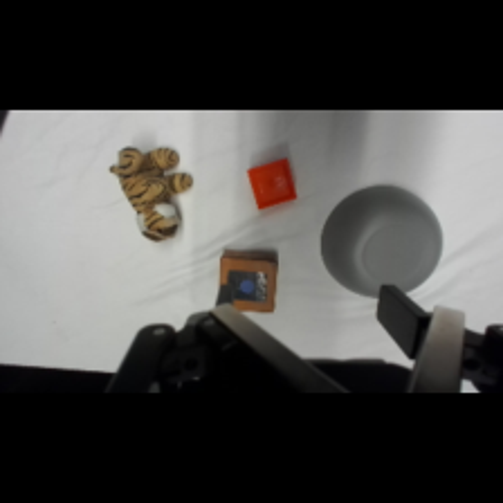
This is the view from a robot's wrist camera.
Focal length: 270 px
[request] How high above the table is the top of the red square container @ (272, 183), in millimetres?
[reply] 51
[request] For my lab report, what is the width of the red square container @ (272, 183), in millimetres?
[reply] 55
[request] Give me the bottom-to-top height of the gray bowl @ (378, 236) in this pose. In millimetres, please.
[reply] 67
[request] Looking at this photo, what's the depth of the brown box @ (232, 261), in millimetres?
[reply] 419
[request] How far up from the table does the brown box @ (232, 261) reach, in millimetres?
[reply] 36
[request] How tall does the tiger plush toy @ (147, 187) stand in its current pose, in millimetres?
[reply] 62
